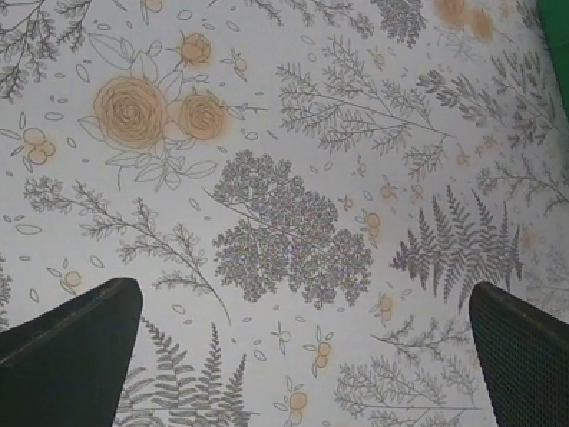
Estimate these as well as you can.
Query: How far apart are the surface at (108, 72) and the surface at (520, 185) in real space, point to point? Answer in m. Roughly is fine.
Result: 0.36
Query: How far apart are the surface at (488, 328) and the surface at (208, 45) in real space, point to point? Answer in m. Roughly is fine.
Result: 0.25
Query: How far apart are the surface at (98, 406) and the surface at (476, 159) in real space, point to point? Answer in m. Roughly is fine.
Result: 0.40
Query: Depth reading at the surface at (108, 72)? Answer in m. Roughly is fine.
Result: 0.30
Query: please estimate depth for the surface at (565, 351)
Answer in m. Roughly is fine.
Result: 0.09
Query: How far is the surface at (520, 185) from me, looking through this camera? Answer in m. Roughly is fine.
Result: 0.49
